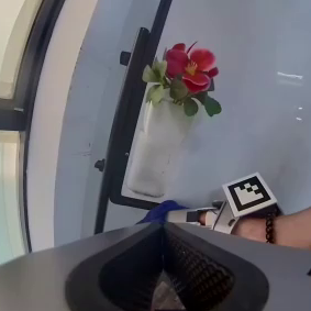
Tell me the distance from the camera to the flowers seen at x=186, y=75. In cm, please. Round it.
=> ~18 cm
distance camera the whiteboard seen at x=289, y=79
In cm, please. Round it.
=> ~28 cm
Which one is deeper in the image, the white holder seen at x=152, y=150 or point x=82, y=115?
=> point x=82, y=115
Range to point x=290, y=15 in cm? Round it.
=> ~24 cm
